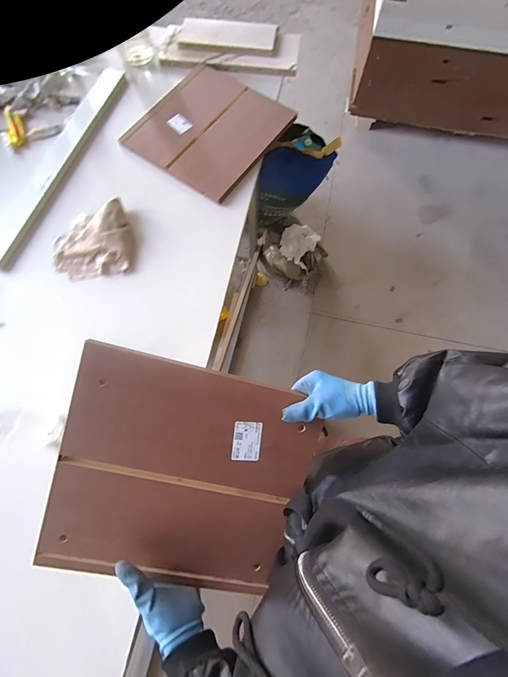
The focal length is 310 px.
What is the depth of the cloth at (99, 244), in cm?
73.8
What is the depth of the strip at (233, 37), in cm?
92.9
